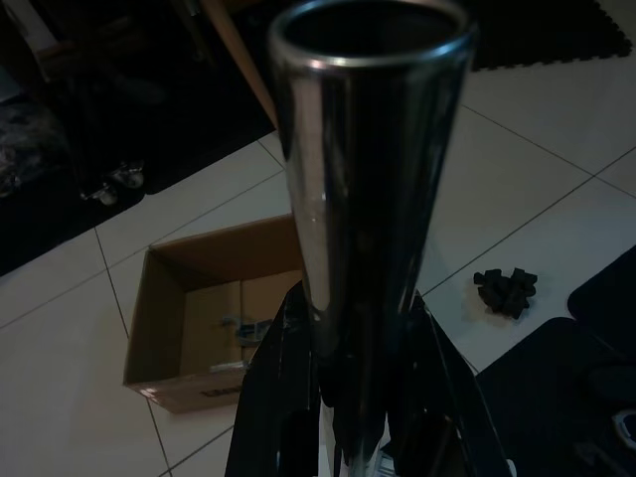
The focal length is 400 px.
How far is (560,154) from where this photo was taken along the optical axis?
90.5cm

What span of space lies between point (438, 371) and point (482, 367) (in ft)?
2.276

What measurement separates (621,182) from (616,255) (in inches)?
7.84

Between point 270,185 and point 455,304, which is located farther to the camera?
point 270,185

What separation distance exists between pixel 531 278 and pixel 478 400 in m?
0.724

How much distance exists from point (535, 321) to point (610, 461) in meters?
0.225

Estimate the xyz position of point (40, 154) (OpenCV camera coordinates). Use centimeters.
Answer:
(-87.7, -26.4, 124.5)

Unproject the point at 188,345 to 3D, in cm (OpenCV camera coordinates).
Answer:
(-26.1, 22.1, 80.6)

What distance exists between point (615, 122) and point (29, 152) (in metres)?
1.639

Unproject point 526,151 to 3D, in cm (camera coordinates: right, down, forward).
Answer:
(50.4, -20.6, 93.3)

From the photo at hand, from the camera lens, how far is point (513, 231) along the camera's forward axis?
81.7 cm

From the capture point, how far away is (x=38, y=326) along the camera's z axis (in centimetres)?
91.3

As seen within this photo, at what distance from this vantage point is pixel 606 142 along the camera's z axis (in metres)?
0.897

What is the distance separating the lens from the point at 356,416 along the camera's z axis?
75 millimetres

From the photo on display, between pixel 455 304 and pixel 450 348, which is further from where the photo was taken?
pixel 455 304

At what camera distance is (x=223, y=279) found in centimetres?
86.9

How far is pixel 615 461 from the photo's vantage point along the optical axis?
0.552 m

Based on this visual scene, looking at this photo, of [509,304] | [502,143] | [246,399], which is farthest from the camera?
[502,143]

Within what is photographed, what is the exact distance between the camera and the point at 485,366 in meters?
0.674

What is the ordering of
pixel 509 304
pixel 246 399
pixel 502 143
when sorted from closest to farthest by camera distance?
pixel 246 399 < pixel 509 304 < pixel 502 143

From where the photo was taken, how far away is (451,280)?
30.75 inches

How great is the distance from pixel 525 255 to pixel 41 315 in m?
1.094
